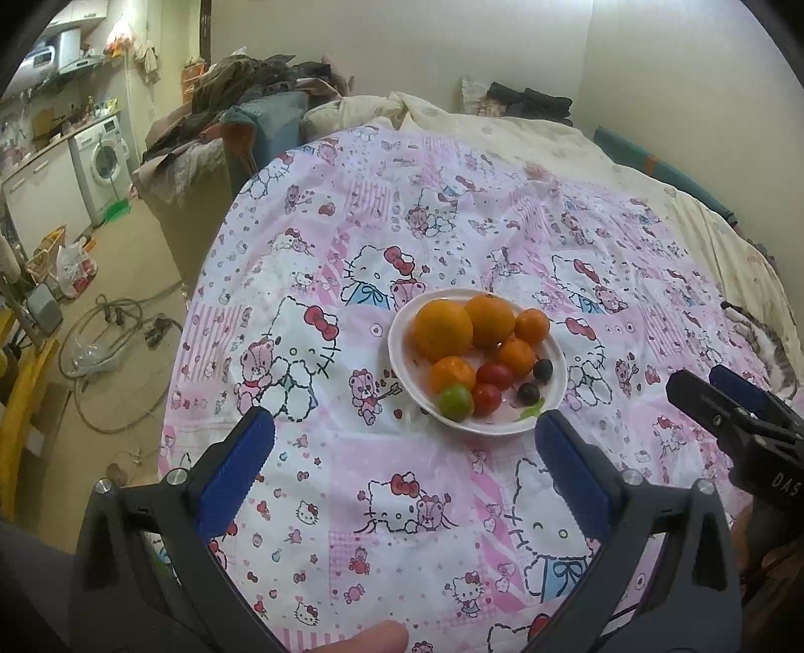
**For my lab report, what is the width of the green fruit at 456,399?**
around 31 millimeters

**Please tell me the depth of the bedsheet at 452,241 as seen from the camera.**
around 453 millimeters

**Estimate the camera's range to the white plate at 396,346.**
around 307 millimeters

